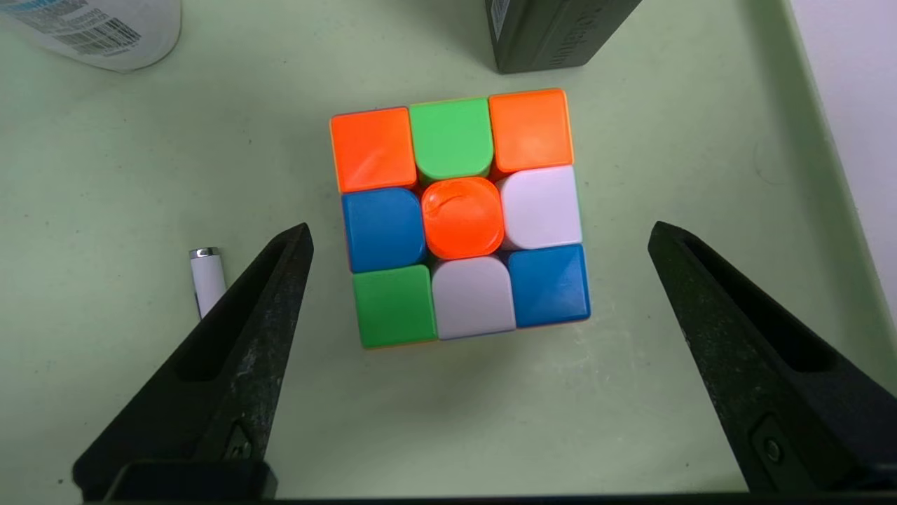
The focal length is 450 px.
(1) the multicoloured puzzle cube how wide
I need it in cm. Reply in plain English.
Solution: I'd put it at 5.2 cm.
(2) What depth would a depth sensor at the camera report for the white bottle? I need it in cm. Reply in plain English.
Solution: The depth is 12.8 cm.
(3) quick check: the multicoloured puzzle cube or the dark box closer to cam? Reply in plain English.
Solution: The multicoloured puzzle cube is nearer the lens.
